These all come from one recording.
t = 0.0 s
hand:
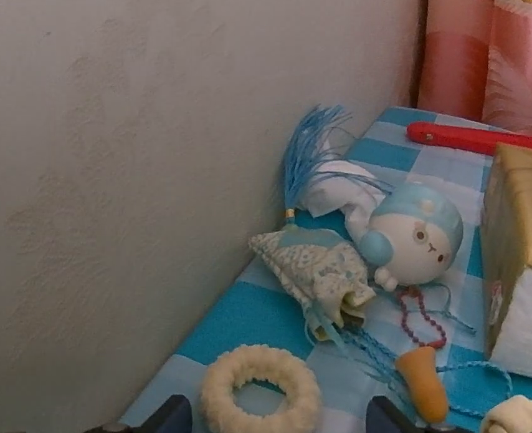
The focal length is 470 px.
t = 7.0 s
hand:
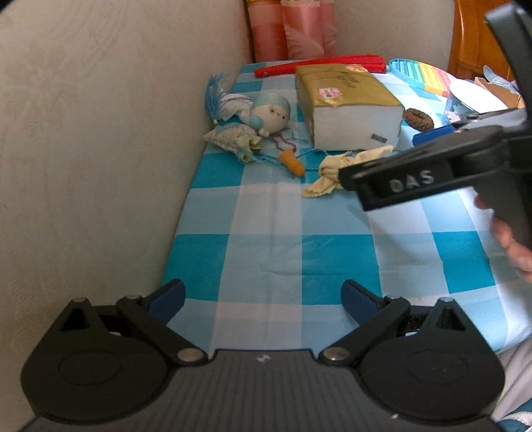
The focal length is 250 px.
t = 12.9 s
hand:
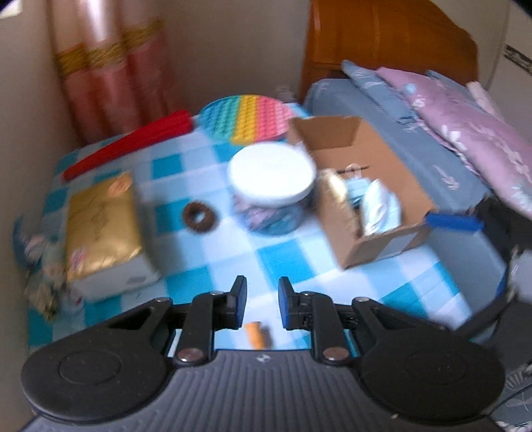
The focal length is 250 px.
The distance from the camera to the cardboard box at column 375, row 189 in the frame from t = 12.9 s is 29.7 cm.
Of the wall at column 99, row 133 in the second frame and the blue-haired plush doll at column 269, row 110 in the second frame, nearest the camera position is the wall.
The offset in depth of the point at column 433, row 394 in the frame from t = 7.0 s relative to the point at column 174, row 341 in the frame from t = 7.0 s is -2.9 cm.
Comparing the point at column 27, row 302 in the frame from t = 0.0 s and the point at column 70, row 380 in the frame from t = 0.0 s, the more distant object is the point at column 70, row 380 in the frame from t = 0.0 s.
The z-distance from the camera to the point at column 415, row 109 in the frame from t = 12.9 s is 76.9 cm.
